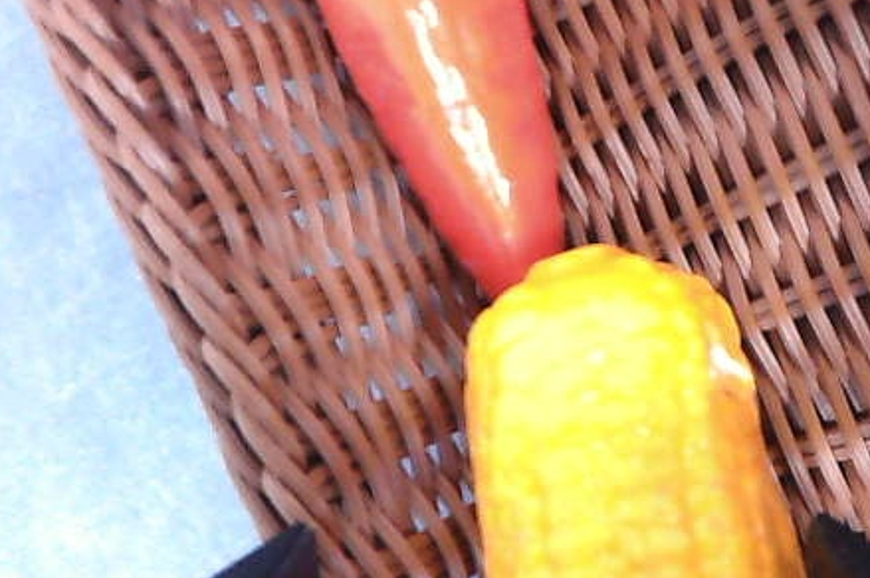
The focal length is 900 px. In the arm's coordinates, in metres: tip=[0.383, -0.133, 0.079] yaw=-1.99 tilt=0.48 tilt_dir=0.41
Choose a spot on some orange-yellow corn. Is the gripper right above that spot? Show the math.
Orange-yellow corn: at (641, 567)
Spot straight below the gripper: (573, 543)
Offset right in the image ≈ 0.011 m
Offset up in the image ≈ 0.000 m
Image right, in the arm's axes = (cos(yaw), sin(yaw)) = (cos(-1.99), sin(-1.99)) = (-0.407, -0.913)
Image up, in the arm's axes = (-sin(yaw), cos(yaw)) = (0.913, -0.407)
Move = offset right · image right + offset up · image up = 0.011 · (-0.407, -0.913) + 0.000 · (0.913, -0.407) = (-0.004, -0.010) m
New position = tip + move = (0.383, -0.133) + (-0.004, -0.010) = (0.379, -0.143) m
Length of the move = √((-0.004)² + (-0.010)²) = 0.011 m
Lined up (within 0.02 m)? 0.011 < 0.02, so yes
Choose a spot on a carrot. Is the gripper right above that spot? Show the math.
Carrot: at (435, 50)
Spot straight below the gripper: (573, 543)
Offset right in the image ≈ -0.025 m
Offset up in the image ≈ 0.071 m
Image right, in the arm's axes = (cos(yaw), sin(yaw)) = (cos(-1.99), sin(-1.99)) = (-0.407, -0.913)
Image up, in the arm's axes = (-sin(yaw), cos(yaw)) = (0.913, -0.407)
Move = offset right · image right + offset up · image up = -0.025 · (-0.407, -0.913) + 0.071 · (0.913, -0.407) = (0.075, -0.006) m
New position = tip + move = (0.383, -0.133) + (0.075, -0.006) = (0.458, -0.139) m
Length of the move = √(0.075² + (-0.006)²) = 0.075 m
Lined up (within 0.02 m)? 0.075 ≥ 0.02, so no
